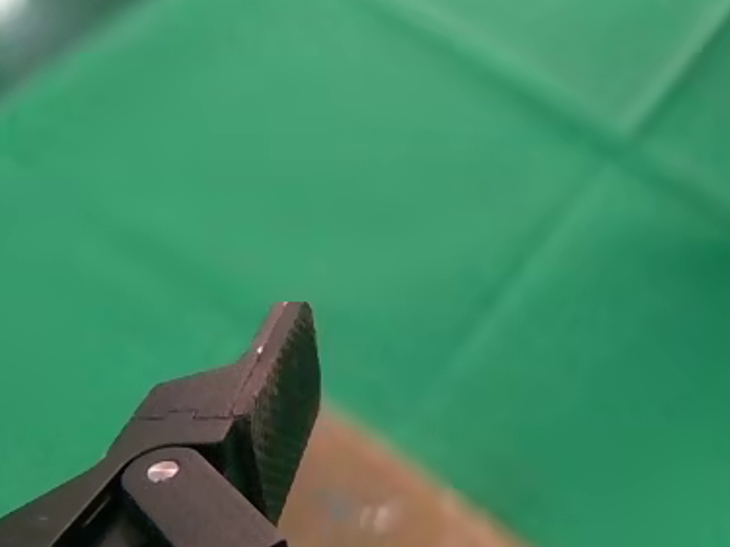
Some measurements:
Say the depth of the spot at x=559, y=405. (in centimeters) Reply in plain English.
About 45.5 centimetres from the camera.
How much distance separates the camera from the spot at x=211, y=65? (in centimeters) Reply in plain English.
The spot at x=211, y=65 sits about 53.9 centimetres away.
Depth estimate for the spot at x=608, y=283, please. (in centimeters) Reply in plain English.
That's 49.1 centimetres.
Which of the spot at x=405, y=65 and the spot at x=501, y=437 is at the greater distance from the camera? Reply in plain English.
The spot at x=405, y=65 is further away.
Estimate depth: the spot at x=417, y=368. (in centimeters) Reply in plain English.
Maybe 46.0 centimetres.
